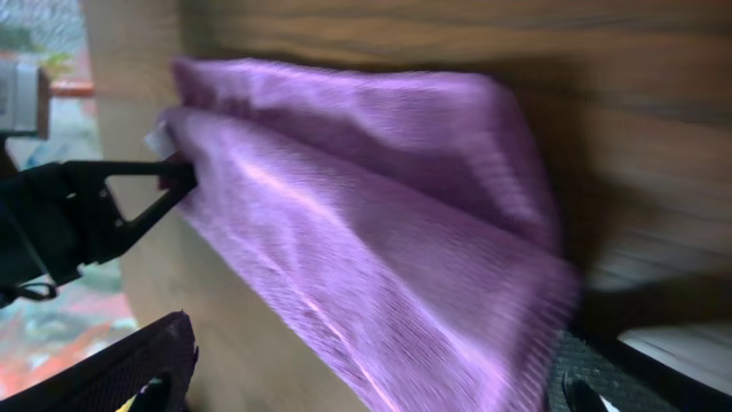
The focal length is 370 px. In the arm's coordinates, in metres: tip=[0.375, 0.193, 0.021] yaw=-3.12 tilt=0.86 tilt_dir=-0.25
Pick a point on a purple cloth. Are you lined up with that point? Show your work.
Purple cloth: pixel (370, 204)
Where the gripper would land, going straight down: (416, 313)
Error right in the picture ≈ -0.021 m
Error up in the picture ≈ 0.028 m
Picture right, in the arm's axes = (cos(yaw), sin(yaw)) = (cos(-3.12), sin(-3.12)) = (-1.000, -0.022)
Picture up, in the arm's axes = (-sin(yaw), cos(yaw)) = (0.022, -1.000)
Move = error right · picture right + error up · picture up = -0.021 · (-1.000, -0.022) + 0.028 · (0.022, -1.000) = (0.022, -0.028) m
New position = tip + move = (0.375, 0.193) + (0.022, -0.028) = (0.397, 0.165) m
Length of the move = √(0.022² + (-0.028)²) = 0.036 m
Lined up (within 0.02 m)? 0.036 ≥ 0.02, so no
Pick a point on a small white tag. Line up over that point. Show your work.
Small white tag: pixel (158, 141)
Where the gripper would land, going straight down: (416, 313)
Error right in the picture ≈ -0.259 m
Error up in the picture ≈ 0.040 m
Picture right, in the arm's axes = (cos(yaw), sin(yaw)) = (cos(-3.12), sin(-3.12)) = (-1.000, -0.022)
Picture up, in the arm's axes = (-sin(yaw), cos(yaw)) = (0.022, -1.000)
Move = error right · picture right + error up · picture up = -0.259 · (-1.000, -0.022) + 0.040 · (0.022, -1.000) = (0.260, -0.034) m
New position = tip + move = (0.375, 0.193) + (0.260, -0.034) = (0.635, 0.159) m
Length of the move = √(0.260² + (-0.034)²) = 0.262 m
Already lined up (within 0.02 m)? 0.262 ≥ 0.02, so no
